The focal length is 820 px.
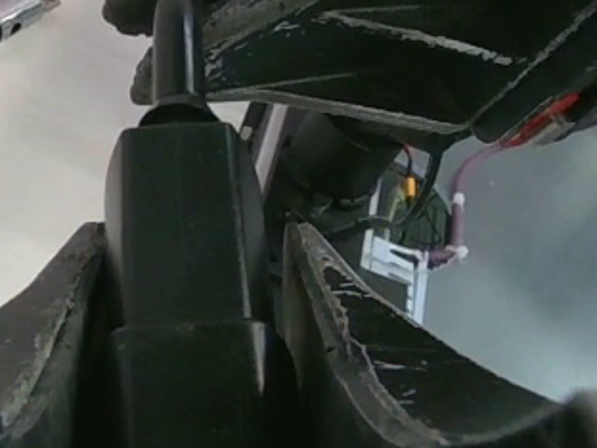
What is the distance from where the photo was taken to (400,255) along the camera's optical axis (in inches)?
21.85

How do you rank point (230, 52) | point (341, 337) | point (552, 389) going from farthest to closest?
point (552, 389) > point (230, 52) > point (341, 337)

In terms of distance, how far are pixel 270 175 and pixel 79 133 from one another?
127 mm

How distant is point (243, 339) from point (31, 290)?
3.0 cm

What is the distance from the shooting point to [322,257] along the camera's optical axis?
0.12 meters

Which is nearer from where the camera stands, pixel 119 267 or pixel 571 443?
pixel 571 443

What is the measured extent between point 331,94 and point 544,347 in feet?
1.43

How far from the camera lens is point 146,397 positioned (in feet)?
0.32

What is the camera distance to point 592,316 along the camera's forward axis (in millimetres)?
604

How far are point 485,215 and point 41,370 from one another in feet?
1.84

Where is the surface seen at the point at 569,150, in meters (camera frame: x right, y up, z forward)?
(0.226, 0.064, 0.718)

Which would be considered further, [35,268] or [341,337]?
[35,268]

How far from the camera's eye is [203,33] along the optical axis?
143mm

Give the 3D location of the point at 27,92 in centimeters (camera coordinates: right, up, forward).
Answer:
(-17.2, 8.3, 50.2)

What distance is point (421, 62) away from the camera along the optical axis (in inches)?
6.55

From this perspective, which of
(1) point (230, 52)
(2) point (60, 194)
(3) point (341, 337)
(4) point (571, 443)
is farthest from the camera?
(2) point (60, 194)

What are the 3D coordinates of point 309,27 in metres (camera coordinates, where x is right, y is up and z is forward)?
(0.002, 0.036, 0.150)

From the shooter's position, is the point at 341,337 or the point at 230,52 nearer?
the point at 341,337

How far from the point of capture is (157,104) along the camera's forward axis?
0.13m

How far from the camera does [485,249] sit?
23.55 inches

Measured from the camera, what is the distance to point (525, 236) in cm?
62.5

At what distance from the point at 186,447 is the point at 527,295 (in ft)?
1.70

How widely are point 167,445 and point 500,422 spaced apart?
4.2cm
